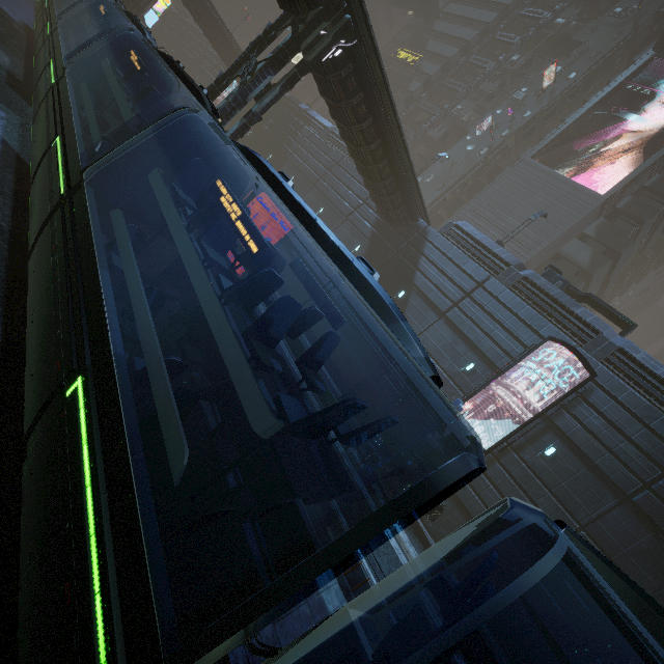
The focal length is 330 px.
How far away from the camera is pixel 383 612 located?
436cm

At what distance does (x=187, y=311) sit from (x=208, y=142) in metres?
3.72

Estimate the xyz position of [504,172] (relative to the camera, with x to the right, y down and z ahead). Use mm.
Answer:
(18065, -16654, 34719)

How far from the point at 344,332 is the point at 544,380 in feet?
39.5

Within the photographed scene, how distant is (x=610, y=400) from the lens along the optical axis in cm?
1563

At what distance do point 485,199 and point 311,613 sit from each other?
3789 centimetres

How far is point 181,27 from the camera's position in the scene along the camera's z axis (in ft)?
209

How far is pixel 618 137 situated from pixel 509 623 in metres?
59.6

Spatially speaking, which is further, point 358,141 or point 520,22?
point 520,22

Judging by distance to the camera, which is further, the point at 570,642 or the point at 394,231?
the point at 394,231

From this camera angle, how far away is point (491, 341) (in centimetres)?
1891

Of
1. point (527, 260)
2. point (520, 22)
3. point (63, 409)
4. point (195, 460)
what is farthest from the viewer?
point (520, 22)

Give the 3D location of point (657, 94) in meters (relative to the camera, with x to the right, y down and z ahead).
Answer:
(43.72, -31.87, 44.62)

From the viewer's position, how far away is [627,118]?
42125 mm

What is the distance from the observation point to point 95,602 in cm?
287

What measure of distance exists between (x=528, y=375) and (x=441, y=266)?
28.0ft

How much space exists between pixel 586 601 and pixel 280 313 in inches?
733

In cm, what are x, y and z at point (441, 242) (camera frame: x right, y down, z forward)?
(743, -609, 2255)

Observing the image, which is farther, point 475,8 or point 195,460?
point 475,8

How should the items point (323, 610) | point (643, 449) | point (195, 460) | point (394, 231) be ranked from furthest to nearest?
point (394, 231) → point (643, 449) → point (323, 610) → point (195, 460)

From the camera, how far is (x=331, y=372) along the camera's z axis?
2292 centimetres

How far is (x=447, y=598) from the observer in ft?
11.1

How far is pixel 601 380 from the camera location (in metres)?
16.1
